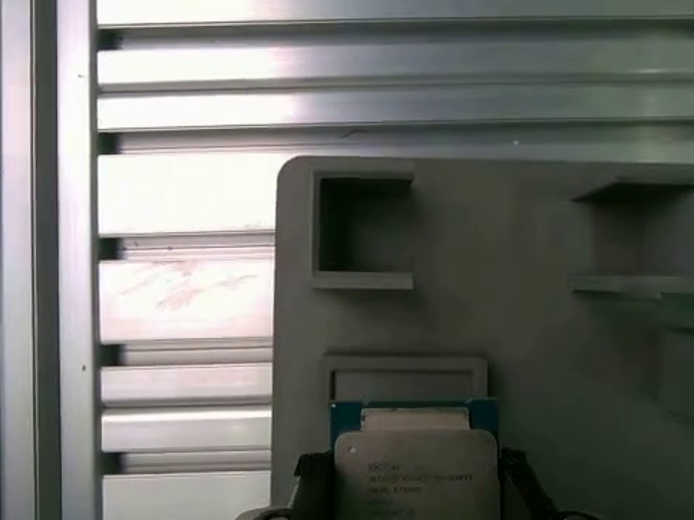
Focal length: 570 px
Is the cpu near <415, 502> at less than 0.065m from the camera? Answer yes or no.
no

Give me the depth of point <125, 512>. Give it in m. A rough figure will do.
0.22m

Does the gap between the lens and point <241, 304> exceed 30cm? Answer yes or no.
no

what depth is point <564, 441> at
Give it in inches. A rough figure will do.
8in

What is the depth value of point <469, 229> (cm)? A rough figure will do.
21cm

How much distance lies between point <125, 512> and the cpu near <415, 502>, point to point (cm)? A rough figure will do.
13cm

